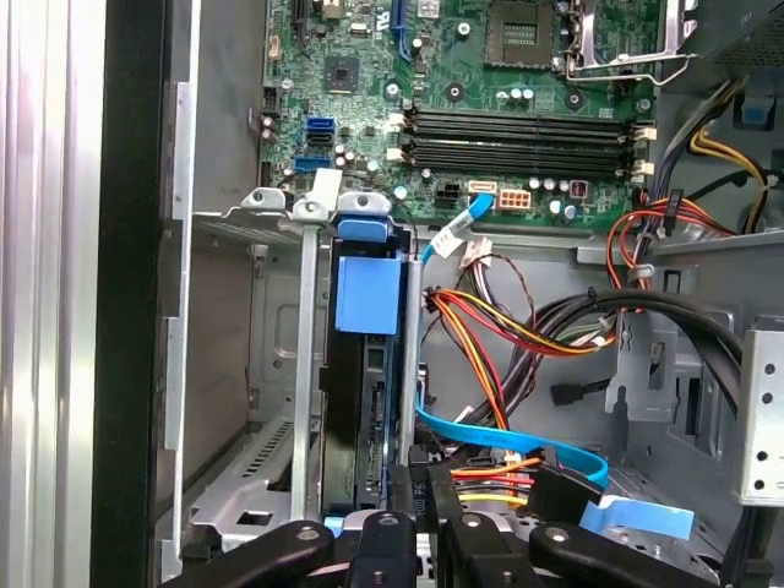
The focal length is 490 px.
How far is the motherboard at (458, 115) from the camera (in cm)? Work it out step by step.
Actual size ≈ 24.7 cm
Edges: (260, 115), (653, 115)
Apparent size = 653 - 260 = 393 px
Depth = focal length * actual size / apparent size = 490 * 24.7 / 393 = 30.8 cm
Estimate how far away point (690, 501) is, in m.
0.249
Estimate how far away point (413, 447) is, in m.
0.175
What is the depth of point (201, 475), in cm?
22.1
